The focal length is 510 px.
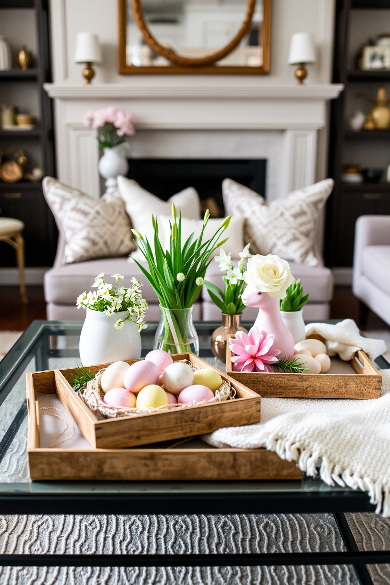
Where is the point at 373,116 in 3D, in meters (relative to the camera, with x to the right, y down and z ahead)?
(1.36, -1.34, 3.85)

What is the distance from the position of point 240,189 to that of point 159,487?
87.7 inches

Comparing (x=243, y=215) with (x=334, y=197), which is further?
(x=334, y=197)

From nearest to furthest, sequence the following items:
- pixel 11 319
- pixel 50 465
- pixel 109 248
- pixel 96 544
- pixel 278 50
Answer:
1. pixel 50 465
2. pixel 96 544
3. pixel 109 248
4. pixel 11 319
5. pixel 278 50

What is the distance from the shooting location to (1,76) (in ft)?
12.0

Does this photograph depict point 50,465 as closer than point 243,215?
Yes

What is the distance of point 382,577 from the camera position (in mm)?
1125

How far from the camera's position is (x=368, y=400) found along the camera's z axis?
1092 mm

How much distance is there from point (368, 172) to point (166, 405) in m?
3.44

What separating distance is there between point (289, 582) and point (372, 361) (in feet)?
1.85

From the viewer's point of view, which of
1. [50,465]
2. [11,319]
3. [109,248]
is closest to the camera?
[50,465]

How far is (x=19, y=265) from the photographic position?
347 cm

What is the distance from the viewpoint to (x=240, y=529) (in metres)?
1.24

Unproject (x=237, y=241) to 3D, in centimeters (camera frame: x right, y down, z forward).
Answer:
(22, -26, 257)

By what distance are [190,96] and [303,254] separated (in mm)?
1682

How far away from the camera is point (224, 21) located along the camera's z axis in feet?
11.9

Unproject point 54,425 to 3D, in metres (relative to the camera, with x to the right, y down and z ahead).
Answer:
(-0.26, 0.25, 0.94)

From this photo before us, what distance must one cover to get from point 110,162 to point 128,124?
285 millimetres

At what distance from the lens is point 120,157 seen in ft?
11.8

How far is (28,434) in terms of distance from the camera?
857mm

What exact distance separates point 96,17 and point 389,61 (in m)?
2.16

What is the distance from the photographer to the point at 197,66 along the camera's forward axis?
3.66 metres

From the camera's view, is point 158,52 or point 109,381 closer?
point 109,381
